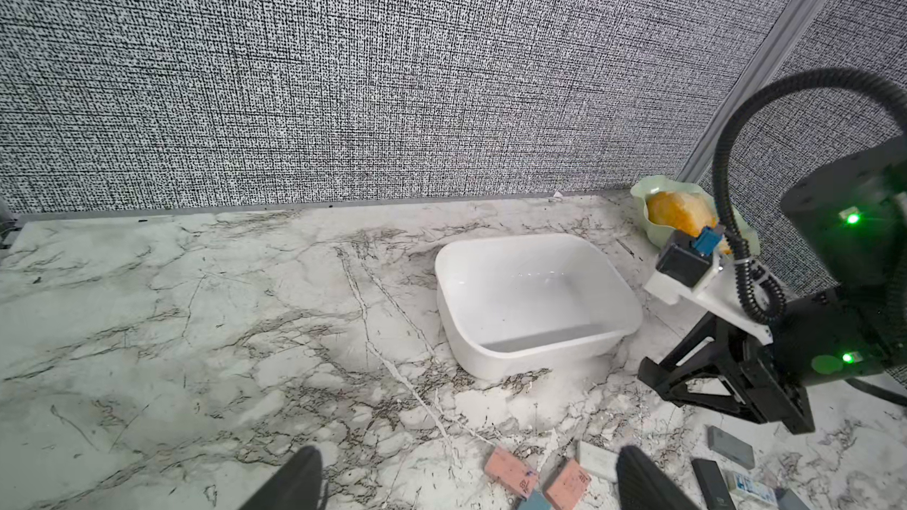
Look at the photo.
> Tapping the black eraser at (706, 468) on its right side as the camera sees it: will that move the black eraser at (706, 468) away from the pink eraser at (506, 468)?
No
> Suppose each object is pasted where the other one was. Is the black eraser at (706, 468) now to the right or left of the pink eraser at (506, 468)?
Left
